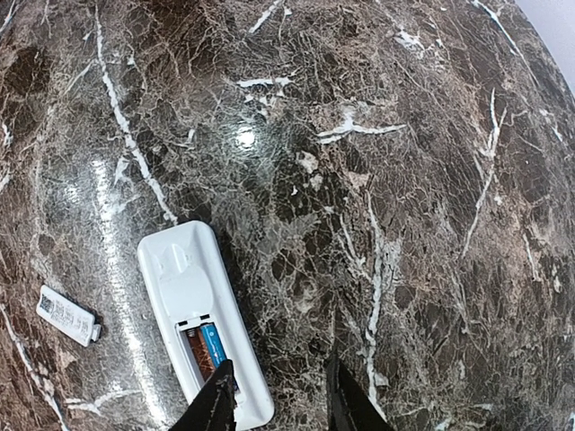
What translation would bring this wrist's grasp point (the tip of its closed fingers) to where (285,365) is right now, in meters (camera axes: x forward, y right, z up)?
(0.085, 0.004, -0.042)

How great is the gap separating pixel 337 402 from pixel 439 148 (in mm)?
203

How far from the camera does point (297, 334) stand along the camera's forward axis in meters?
0.182

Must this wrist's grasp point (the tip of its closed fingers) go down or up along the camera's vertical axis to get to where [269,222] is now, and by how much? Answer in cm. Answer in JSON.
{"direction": "up", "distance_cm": 4.8}

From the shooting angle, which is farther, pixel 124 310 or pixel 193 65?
pixel 193 65

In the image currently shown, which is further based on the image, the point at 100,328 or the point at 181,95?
the point at 181,95

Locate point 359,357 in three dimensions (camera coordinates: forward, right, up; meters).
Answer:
(0.181, 0.053, -0.092)

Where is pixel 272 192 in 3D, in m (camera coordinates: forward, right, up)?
(0.198, -0.004, 0.015)

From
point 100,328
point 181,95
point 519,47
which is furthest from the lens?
point 519,47

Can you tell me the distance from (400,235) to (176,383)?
17.8 centimetres

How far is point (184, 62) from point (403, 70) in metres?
0.178

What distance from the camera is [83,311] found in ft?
0.555

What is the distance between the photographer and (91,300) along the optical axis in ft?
0.583

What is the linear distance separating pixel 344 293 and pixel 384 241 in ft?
0.143

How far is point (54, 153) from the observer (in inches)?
7.65

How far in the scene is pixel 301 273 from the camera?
0.621 feet

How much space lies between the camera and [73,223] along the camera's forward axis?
18.6cm

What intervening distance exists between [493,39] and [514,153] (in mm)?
144

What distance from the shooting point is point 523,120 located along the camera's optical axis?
0.224 meters

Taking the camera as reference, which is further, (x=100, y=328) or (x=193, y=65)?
(x=193, y=65)

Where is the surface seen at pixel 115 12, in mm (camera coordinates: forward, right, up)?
(222, -157, 196)

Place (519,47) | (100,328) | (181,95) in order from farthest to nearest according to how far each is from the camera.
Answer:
1. (519,47)
2. (181,95)
3. (100,328)

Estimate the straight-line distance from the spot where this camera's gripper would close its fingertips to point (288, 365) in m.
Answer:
0.095

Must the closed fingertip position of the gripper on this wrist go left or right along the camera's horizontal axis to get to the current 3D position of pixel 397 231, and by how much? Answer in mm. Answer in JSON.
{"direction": "right", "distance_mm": 80}

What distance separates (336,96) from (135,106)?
0.151m

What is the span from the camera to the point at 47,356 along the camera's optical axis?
167 mm

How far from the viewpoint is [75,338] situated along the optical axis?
6.51 inches
